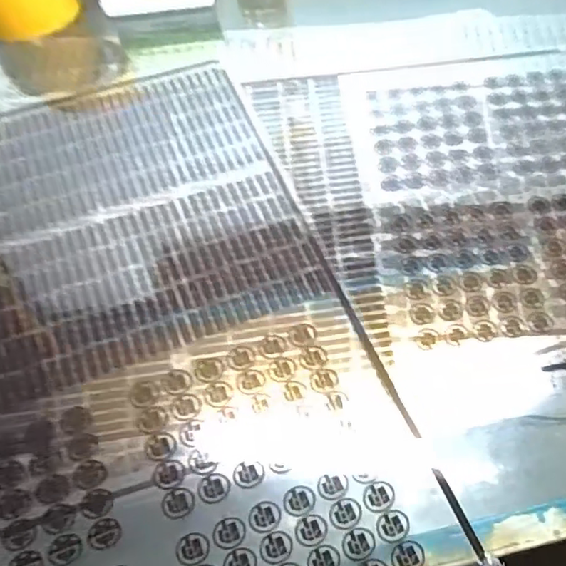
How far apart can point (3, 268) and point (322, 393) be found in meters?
0.243

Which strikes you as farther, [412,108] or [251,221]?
[412,108]

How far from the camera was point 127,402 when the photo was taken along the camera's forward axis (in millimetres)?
364

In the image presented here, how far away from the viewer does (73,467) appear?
342 millimetres

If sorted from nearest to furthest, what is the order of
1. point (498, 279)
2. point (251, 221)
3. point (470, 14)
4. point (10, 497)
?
point (10, 497) → point (498, 279) → point (251, 221) → point (470, 14)

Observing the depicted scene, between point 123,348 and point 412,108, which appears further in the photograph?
point 412,108

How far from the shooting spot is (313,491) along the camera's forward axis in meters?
0.300

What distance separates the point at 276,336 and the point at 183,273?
8.8 cm

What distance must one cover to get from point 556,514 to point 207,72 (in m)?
0.463

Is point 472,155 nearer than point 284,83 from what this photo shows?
Yes

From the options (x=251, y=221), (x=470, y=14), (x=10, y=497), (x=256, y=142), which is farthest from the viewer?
(x=470, y=14)

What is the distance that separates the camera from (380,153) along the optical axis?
0.471 m

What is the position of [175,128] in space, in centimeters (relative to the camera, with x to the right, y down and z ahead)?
(-7.7, -11.4, 52.4)

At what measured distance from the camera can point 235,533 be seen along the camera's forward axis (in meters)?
0.296

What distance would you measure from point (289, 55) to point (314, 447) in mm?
528

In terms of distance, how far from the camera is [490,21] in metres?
0.556

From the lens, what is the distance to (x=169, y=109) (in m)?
0.539

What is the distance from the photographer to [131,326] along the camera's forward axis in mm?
400

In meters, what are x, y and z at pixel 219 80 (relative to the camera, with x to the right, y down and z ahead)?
(-0.043, -0.161, 0.552)

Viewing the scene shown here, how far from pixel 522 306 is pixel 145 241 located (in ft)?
0.884

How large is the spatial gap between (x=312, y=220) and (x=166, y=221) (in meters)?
0.106

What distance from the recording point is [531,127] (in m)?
0.464

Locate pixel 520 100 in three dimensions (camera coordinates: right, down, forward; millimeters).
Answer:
(205, -153, 489)
